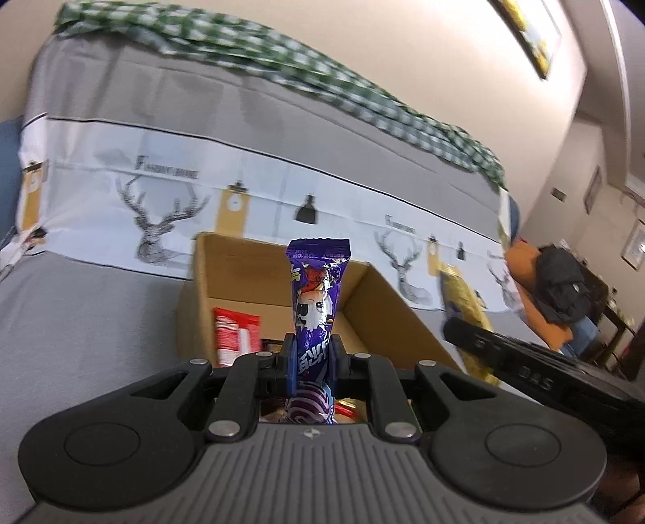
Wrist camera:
depth offset the open box at (387, 306) relative to the purple packet at (317, 306): 28.9 cm
pixel (143, 153) depth (from camera): 47.2 cm
measured depth of the red packet at (236, 335): 34.9 cm
the grey cloth at (81, 323) camera range: 28.8 cm
distance camera to pixel (169, 177): 50.9 cm
depth of pixel (106, 172): 44.3 cm
depth diff pixel (415, 84) - pixel (172, 226): 29.7 cm
